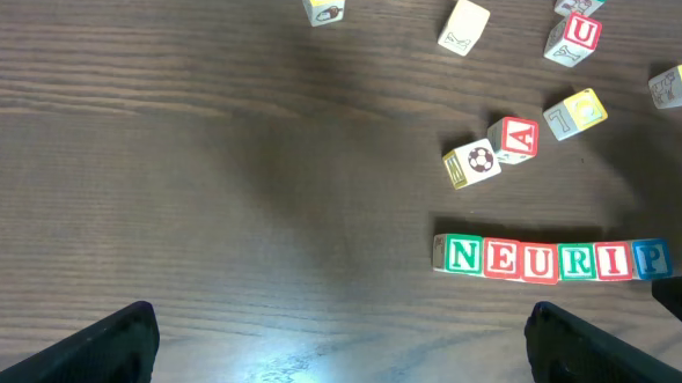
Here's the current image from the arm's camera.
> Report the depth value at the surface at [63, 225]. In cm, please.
Its depth is about 29.5 cm.
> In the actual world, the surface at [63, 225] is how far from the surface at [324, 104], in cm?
I'd say 23.4 cm.
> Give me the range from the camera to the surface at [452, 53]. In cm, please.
34.7 cm from the camera.
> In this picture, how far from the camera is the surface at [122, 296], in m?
Roughly 0.290 m.
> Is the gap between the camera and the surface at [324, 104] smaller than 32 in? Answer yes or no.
yes
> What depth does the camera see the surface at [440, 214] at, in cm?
Roughly 32.1 cm from the viewpoint.
